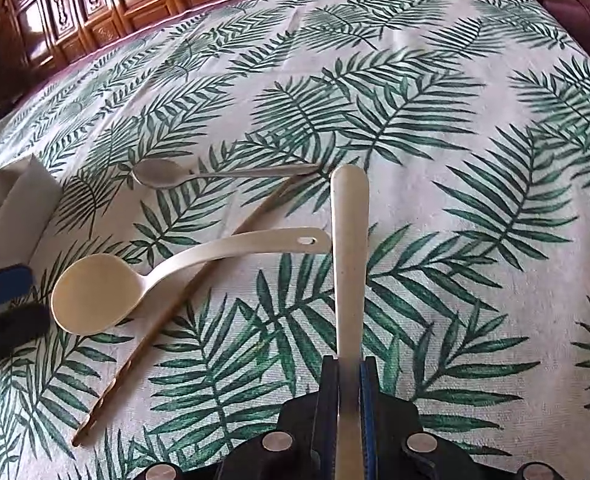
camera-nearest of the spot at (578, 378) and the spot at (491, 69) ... the spot at (578, 378)
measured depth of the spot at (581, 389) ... 11.1 cm
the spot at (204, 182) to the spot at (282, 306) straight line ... 12.0 cm
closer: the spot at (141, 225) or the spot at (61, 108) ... the spot at (141, 225)
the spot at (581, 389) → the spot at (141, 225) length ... 27.4 cm
